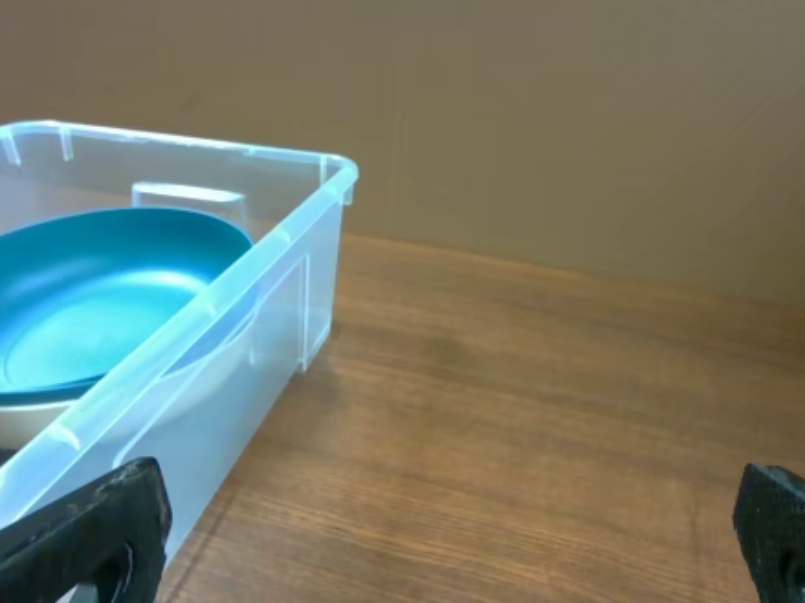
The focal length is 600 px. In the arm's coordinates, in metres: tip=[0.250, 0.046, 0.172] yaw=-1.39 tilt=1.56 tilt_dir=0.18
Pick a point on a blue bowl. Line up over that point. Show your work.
Blue bowl: pixel (43, 303)
Where the gripper would land: below the image
Gap right in the image ~ -0.280 m
Gap up in the image ~ 0.280 m
Image right, in the arm's axes = (cos(yaw), sin(yaw)) = (cos(-1.39), sin(-1.39)) = (0.180, -0.984)
Image up, in the arm's axes = (-sin(yaw), cos(yaw)) = (0.984, 0.180)
Move = gap right * image right + gap up * image up = -0.280 * (0.180, -0.984) + 0.280 * (0.984, 0.180) = (0.225, 0.326) m
Goal = tip + move = (0.250, 0.046) + (0.225, 0.326) = (0.475, 0.372) m
Length of the move = sqrt(0.225**2 + 0.326**2) = 0.396 m
Lined up to begin with (within 0.02 m)? 0.396 >= 0.02, so no
